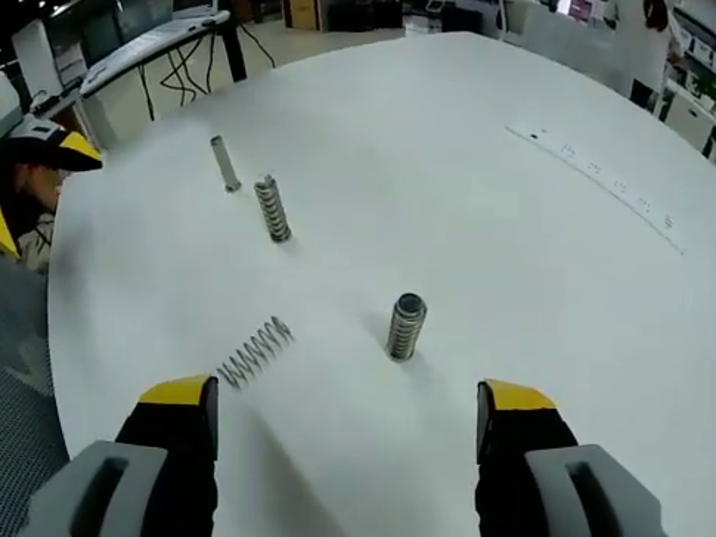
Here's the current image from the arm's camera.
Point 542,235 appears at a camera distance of 24 centimeters.
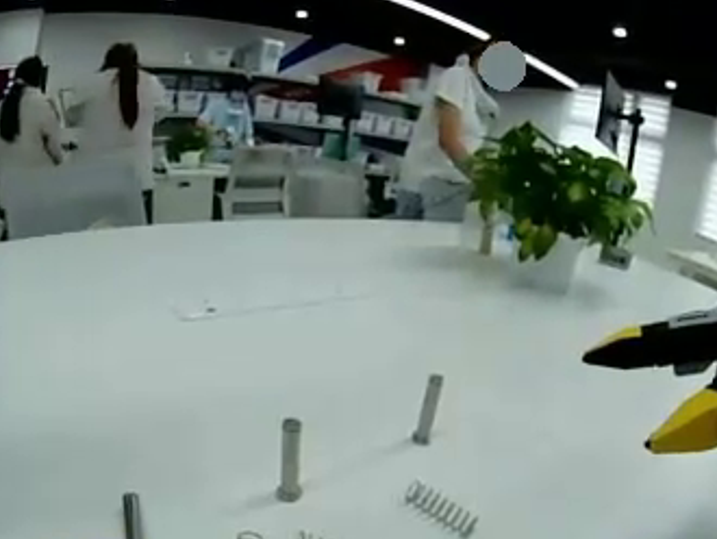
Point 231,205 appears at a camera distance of 298 centimeters.
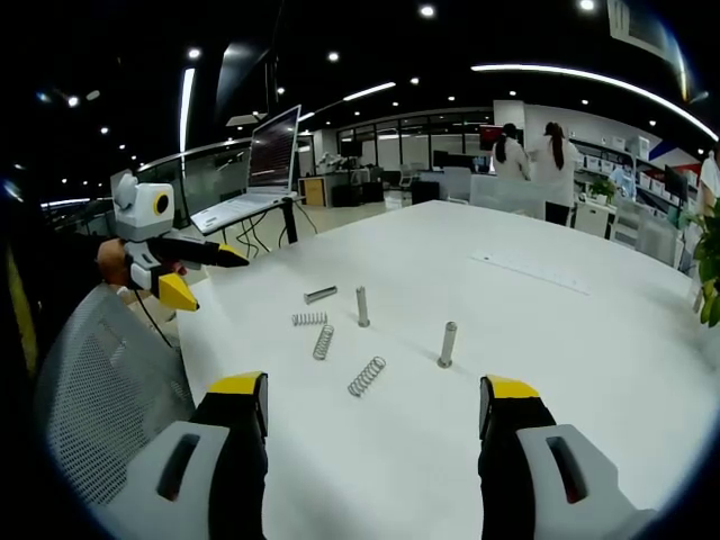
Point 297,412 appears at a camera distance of 20 centimeters.
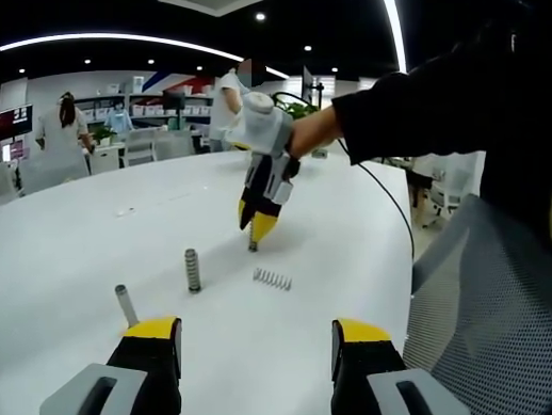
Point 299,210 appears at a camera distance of 55 centimeters.
